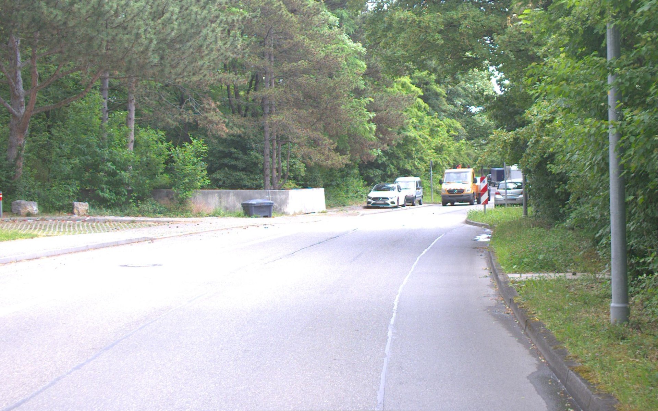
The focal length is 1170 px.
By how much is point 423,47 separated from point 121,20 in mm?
14826

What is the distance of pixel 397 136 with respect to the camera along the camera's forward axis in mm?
68328

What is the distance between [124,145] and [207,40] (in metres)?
5.69

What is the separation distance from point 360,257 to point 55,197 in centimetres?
2188

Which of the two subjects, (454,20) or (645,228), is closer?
(645,228)

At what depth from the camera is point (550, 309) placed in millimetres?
11910

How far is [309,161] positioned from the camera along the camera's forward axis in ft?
197

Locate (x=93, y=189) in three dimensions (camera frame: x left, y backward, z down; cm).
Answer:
(879, -4430, -44)

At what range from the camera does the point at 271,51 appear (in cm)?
5274

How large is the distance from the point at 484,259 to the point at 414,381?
13.8 metres

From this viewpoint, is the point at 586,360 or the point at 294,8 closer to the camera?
the point at 586,360

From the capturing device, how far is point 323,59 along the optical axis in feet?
176

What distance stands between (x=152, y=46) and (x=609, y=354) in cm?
2994

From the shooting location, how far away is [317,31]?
5425 cm

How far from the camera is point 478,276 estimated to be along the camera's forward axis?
18196 mm

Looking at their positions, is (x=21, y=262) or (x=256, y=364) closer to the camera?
(x=256, y=364)

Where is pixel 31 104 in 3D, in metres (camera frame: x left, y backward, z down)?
(10.48, -41.68, -3.40)

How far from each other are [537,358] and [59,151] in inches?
1456

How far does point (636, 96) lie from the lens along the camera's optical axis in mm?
10732

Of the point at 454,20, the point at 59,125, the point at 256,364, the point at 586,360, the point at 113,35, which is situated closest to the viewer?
the point at 586,360

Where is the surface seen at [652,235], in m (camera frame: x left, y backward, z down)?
(-3.44, -12.39, 0.36)

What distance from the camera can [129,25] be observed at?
36.3m

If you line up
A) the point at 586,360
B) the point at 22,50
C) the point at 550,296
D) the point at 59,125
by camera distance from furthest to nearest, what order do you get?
the point at 59,125, the point at 22,50, the point at 550,296, the point at 586,360
